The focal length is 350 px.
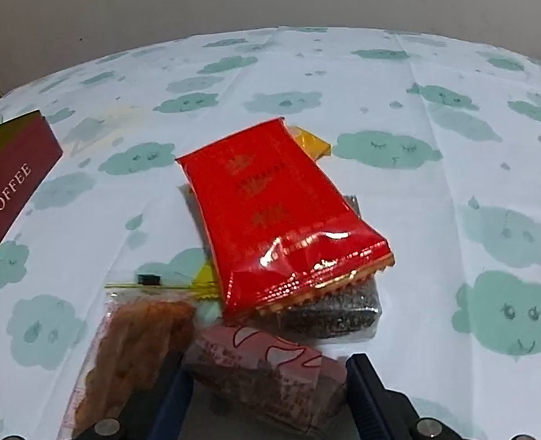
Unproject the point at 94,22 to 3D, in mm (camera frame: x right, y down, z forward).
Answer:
(-704, -840, 1126)

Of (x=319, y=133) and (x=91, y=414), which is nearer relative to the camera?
(x=91, y=414)

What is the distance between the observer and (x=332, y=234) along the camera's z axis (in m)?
0.119

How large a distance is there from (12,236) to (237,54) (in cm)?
33.1

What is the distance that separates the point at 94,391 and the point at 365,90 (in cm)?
29.8

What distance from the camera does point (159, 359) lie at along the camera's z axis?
4.40 inches

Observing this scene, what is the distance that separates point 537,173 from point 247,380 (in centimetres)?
23.6

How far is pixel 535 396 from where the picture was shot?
0.317ft

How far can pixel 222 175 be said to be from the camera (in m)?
0.153

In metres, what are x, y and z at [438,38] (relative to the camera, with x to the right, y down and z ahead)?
(0.251, -0.284, 0.429)

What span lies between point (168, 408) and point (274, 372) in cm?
3.1

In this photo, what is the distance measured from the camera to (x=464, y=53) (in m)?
0.378

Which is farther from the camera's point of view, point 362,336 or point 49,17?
point 49,17

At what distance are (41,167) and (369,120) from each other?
0.279 meters

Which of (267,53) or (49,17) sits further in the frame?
(49,17)

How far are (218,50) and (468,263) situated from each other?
1.354 feet

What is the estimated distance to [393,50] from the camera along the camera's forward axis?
1.228ft

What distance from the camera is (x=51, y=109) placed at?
0.411 meters

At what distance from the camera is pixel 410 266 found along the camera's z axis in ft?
0.497

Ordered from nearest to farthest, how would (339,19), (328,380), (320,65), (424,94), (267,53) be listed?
(328,380)
(424,94)
(320,65)
(267,53)
(339,19)

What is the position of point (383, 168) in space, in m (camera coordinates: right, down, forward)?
(0.069, -0.033, 0.205)

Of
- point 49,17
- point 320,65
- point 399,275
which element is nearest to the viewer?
point 399,275

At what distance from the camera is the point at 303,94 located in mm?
291
